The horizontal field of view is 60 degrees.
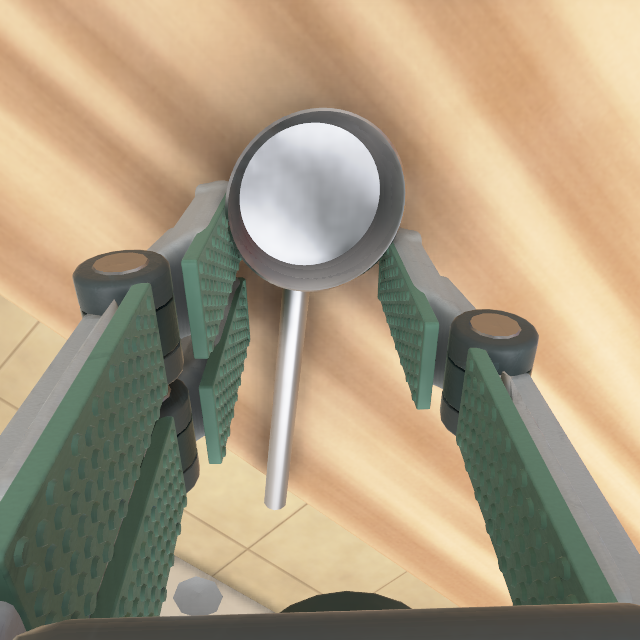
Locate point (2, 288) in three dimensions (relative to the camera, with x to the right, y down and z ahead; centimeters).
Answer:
(-12.0, -1.2, 20.9)

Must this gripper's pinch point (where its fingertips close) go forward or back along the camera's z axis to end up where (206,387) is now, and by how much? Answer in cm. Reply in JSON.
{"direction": "back", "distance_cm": 3.7}

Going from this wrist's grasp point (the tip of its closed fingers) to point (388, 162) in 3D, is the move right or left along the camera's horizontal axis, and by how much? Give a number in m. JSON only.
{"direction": "right", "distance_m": 0.023}

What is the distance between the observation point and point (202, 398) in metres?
0.140

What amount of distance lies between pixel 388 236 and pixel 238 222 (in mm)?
48

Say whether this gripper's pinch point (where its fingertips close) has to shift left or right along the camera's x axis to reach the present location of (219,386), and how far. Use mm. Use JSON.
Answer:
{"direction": "left", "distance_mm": 24}

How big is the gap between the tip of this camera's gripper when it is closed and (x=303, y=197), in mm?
30

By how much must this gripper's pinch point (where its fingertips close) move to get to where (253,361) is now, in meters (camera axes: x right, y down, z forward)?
(-0.025, 0.025, 0.052)

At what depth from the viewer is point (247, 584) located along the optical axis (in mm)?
1456

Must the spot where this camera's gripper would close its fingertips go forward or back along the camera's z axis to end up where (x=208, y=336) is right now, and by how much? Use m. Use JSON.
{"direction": "back", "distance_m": 0.043}

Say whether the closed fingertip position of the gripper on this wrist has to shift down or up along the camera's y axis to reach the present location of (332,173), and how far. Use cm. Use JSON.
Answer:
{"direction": "up", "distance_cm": 3.7}

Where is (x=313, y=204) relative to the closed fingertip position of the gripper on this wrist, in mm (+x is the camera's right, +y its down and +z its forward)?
(0, -28, -2)

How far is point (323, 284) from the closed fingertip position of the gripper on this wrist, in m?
0.006

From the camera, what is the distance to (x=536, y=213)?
7.87 inches

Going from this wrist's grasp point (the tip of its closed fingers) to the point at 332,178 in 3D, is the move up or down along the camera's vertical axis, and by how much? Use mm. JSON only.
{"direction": "up", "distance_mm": 36}

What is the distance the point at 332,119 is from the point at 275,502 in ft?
0.525

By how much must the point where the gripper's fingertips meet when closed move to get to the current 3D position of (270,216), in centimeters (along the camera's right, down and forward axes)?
(-1.3, -2.4, -0.4)

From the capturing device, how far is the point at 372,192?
0.177 m

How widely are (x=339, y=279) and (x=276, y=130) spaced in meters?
0.051

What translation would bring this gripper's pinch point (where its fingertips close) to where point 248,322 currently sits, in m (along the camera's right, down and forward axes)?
(-0.024, 0.009, 0.028)
